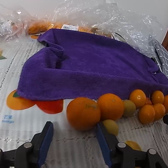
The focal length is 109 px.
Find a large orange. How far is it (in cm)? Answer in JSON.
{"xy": [83, 113], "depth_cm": 11.2}
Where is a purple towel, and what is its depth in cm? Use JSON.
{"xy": [87, 67], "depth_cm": 21.2}
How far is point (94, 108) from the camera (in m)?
0.119
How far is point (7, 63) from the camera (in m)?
0.186
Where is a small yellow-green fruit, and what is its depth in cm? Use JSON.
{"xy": [110, 127], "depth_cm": 11.9}
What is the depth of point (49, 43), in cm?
19.1
